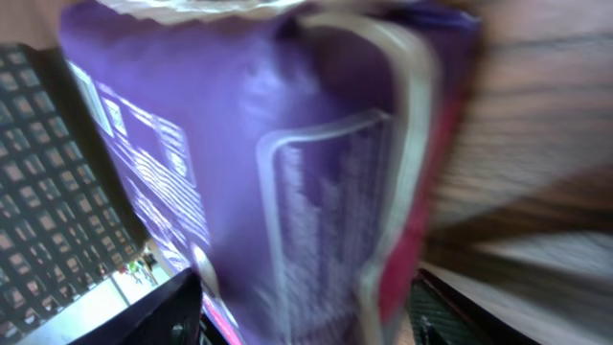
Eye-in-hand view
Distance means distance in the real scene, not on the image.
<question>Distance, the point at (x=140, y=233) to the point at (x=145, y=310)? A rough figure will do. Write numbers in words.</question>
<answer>fifty centimetres</answer>
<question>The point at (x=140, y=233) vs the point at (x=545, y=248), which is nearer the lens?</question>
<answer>the point at (x=545, y=248)</answer>
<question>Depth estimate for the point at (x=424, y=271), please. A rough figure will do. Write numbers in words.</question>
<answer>nine centimetres</answer>
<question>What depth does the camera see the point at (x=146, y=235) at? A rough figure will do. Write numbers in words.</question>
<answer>fifty-one centimetres</answer>
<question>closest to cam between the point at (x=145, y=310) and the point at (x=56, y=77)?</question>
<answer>the point at (x=145, y=310)</answer>
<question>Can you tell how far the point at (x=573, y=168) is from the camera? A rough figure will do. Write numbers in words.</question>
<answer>six centimetres</answer>
